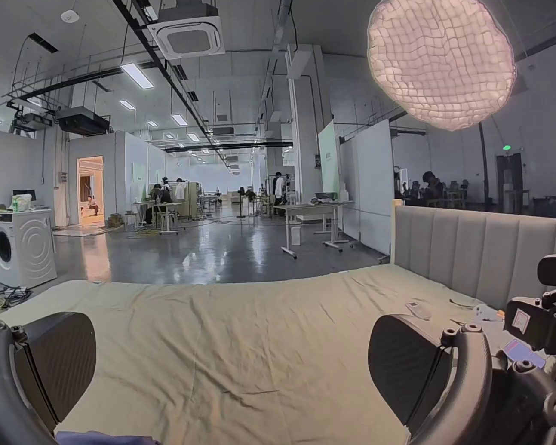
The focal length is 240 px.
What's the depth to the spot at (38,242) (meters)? 1.74
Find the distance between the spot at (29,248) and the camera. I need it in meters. 1.61
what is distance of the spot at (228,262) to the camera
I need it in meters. 3.41
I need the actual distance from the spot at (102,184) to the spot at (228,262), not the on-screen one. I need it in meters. 5.39
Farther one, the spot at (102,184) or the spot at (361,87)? spot at (361,87)
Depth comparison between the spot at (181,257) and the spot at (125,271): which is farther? spot at (181,257)
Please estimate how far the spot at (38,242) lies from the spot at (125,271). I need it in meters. 1.25
